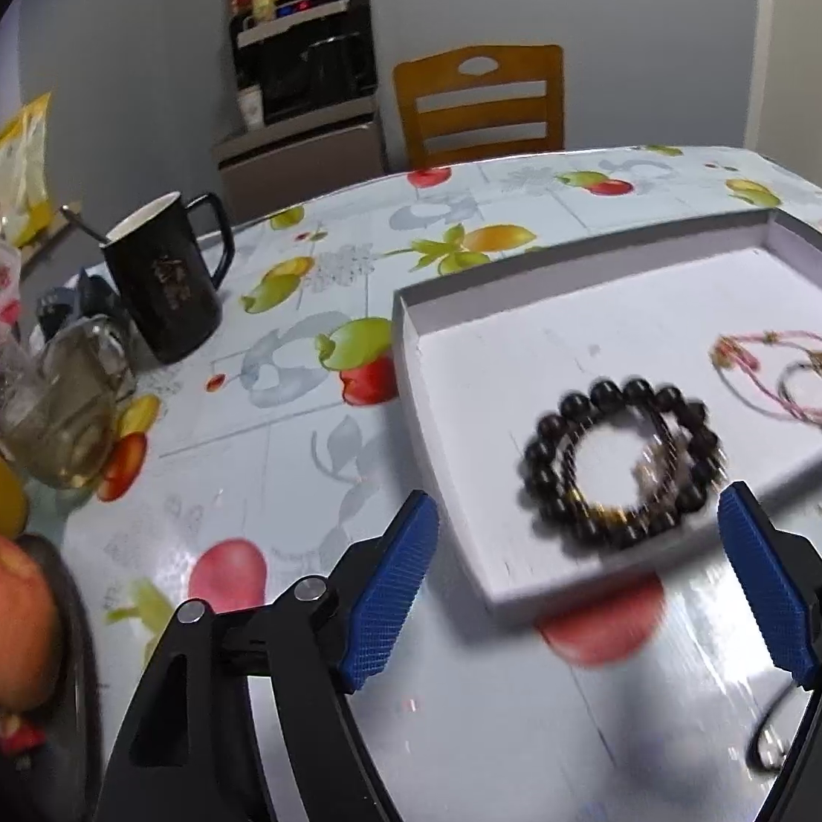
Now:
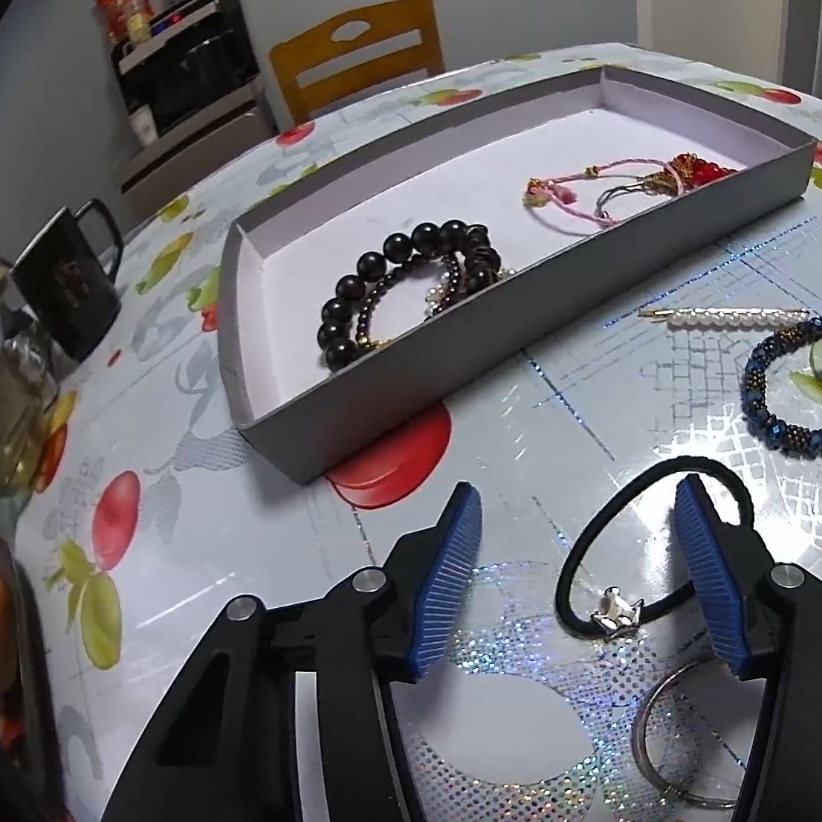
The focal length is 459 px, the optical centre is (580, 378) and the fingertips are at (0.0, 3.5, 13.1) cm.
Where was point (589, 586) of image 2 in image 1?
[771, 740]
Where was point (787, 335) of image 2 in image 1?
out of view
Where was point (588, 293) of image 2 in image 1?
[788, 495]
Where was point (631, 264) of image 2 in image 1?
out of view
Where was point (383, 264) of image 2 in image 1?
[587, 408]
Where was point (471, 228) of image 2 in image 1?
[689, 401]
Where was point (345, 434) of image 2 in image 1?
[576, 603]
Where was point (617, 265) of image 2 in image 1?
[814, 475]
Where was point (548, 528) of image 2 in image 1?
[747, 699]
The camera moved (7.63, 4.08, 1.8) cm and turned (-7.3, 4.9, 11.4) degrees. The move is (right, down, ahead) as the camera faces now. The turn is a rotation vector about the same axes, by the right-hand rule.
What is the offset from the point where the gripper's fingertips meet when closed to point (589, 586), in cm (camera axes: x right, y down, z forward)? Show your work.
In image 1: (771, 740)
Lens distortion: too large to triangulate
Depth by eye ≈ 11.5 cm
Right of the camera ≈ 0.2 cm
Down from the camera ≈ 5.6 cm
From the fingertips = (right, down, depth) − fingertips = (0.2, 5.6, 11.5) − (0.0, 3.5, 13.1) = (0.2, 2.1, -1.6) cm
Would closing now pinch that exact spot? maybe
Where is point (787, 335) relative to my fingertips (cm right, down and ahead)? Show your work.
In image 1: out of view, so can't triangulate
Depth by eye ≈ 16.2 cm
Right of the camera ≈ 7.9 cm
Down from the camera ≈ -1.6 cm
From the fingertips = (right, down, depth) − fingertips = (7.9, -1.6, 16.2) − (0.0, 3.5, 13.1) = (7.9, -5.1, 3.1) cm
Would closing now pinch that exact spot? no
